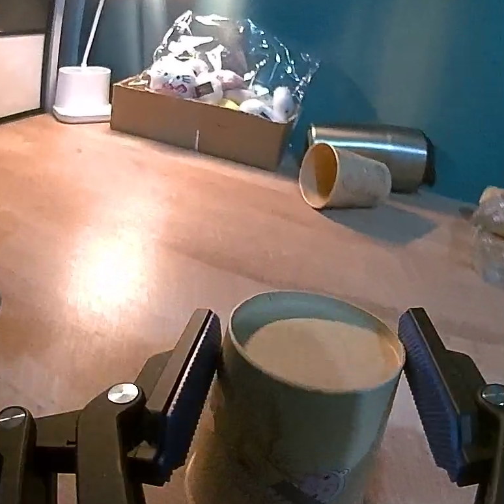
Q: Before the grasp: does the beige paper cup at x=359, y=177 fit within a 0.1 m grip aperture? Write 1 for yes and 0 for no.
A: 1
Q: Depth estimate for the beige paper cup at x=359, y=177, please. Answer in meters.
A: 0.41 m
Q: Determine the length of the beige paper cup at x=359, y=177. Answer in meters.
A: 0.10 m
